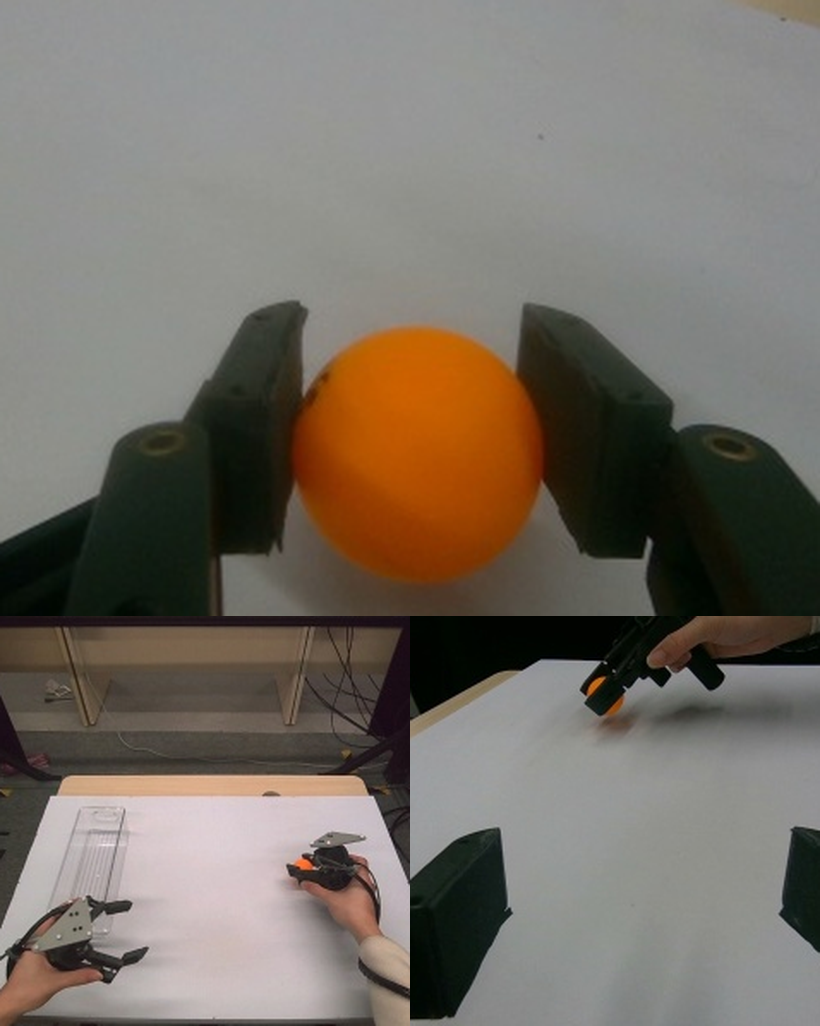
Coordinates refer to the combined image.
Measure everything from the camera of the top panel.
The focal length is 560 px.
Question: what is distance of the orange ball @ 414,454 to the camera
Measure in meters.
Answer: It's 0.075 m away.

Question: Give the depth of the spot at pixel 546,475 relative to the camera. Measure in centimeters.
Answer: It's about 8.7 cm away.

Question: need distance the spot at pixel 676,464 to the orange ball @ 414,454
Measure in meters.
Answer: Estimated: 0.031 m.

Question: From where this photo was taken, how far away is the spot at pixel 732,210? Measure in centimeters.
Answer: 18.0 cm or so.

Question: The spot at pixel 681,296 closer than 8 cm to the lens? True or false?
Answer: false

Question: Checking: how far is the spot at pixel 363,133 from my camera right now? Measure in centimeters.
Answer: The camera is 18.8 cm from the spot at pixel 363,133.

